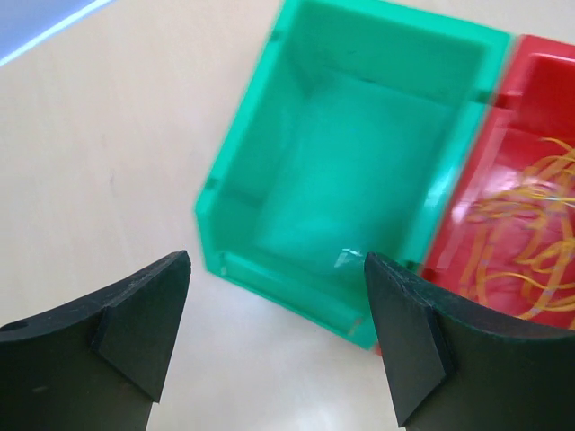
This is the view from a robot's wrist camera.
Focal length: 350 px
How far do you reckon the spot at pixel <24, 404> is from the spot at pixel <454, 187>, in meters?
0.171 meters
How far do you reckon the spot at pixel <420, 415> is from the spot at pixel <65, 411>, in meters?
0.084 meters
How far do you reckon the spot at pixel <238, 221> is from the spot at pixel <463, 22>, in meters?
0.165 meters
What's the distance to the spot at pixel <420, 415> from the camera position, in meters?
0.092 meters
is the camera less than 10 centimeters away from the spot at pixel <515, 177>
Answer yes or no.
no
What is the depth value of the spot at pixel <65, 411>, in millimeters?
72 millimeters
